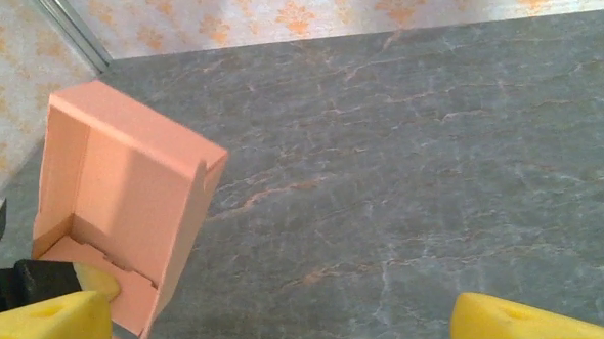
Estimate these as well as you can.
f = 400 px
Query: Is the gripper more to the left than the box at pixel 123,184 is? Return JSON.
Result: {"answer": false}
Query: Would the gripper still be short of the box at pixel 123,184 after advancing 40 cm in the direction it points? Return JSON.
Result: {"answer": false}
